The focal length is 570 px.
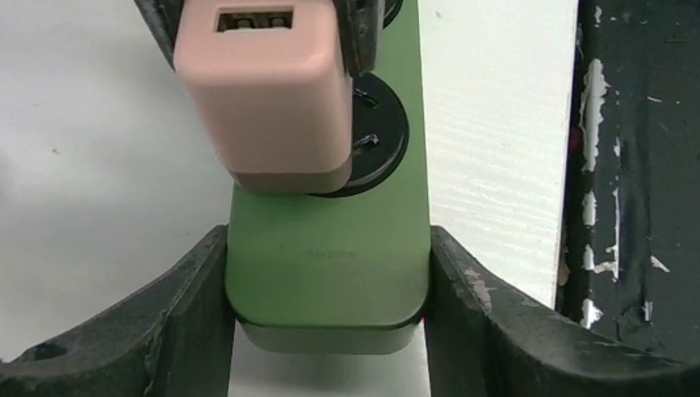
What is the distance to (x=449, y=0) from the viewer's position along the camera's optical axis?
21.6 centimetres

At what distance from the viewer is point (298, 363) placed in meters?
0.16

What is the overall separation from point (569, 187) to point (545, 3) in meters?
0.08

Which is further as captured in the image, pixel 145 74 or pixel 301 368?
pixel 145 74

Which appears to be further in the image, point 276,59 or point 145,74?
point 145,74

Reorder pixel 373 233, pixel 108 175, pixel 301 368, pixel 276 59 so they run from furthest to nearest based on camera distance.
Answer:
pixel 108 175
pixel 301 368
pixel 373 233
pixel 276 59

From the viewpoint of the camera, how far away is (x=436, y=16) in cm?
21.2

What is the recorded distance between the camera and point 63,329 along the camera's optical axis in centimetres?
15.6

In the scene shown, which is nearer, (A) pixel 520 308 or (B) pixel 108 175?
(A) pixel 520 308

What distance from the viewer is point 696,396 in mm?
40

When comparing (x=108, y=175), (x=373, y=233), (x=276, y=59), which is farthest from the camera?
(x=108, y=175)

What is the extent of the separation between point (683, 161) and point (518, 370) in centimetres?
15.5

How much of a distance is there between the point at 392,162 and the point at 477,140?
2.70 inches

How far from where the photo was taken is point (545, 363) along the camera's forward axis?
6.4cm

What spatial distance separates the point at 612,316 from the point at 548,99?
76mm

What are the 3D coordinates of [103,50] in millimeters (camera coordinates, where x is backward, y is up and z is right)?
(-196, 52, -87)

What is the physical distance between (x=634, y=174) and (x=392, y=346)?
0.11m

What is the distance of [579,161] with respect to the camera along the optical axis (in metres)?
0.19

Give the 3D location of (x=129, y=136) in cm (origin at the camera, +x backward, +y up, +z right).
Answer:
(-18.2, 2.0, -7.2)

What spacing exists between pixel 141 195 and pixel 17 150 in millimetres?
44

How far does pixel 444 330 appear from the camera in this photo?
111mm

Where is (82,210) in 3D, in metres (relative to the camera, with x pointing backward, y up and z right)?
(-0.171, -0.004, -0.082)

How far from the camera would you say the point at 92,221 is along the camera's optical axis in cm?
17.0
